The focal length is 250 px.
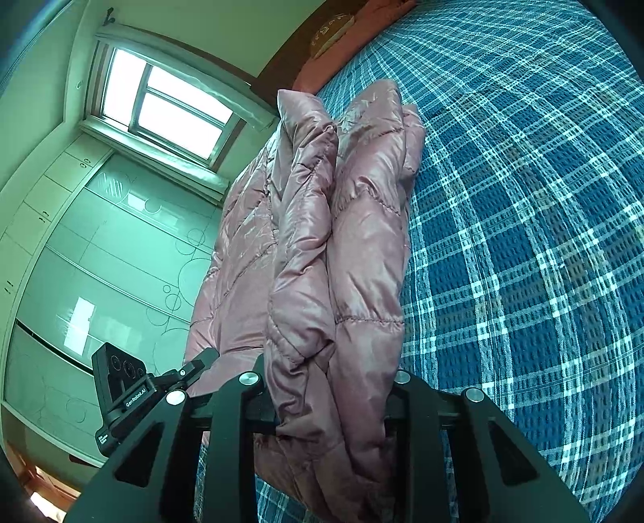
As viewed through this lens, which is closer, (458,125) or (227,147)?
(458,125)

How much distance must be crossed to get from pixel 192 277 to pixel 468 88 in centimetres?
220.3

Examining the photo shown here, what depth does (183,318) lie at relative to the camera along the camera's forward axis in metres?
1.740

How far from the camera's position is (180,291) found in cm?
179.3

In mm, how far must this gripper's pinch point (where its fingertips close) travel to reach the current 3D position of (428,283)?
64

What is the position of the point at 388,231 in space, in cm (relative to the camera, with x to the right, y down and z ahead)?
(2.5, -1.3, 9.2)

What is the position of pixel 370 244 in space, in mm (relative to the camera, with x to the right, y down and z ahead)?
(16, -8, 88)

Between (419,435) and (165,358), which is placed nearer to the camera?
(419,435)

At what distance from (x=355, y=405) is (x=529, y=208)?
12.3 centimetres

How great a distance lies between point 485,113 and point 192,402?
9.72 inches

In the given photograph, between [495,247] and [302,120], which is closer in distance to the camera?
[495,247]

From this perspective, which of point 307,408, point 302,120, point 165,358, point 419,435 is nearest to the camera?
point 419,435

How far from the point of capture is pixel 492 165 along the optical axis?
0.385 feet

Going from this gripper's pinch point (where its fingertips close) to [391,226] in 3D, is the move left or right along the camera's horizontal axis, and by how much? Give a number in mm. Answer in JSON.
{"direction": "right", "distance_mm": 25}

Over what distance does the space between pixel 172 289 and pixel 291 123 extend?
203.8 centimetres

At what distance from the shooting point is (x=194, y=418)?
0.199 ft

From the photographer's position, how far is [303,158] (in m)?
0.129

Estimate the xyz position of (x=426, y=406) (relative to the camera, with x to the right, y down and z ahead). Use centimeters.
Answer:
(3.1, 4.3, 6.2)

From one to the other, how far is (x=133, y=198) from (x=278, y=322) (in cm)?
242.6

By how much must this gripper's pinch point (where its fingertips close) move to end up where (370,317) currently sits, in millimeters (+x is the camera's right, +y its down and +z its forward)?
(14, -19, -49)

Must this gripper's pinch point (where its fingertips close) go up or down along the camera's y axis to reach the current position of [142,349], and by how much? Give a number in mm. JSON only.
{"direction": "down", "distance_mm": 596}

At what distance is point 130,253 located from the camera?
60.49 inches

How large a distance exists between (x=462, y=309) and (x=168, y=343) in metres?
2.050

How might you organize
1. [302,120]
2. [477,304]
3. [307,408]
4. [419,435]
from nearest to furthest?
[419,435] → [307,408] → [477,304] → [302,120]

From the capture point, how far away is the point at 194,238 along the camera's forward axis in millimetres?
2036

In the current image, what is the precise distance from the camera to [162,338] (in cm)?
155.0

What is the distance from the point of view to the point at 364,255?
0.087 m
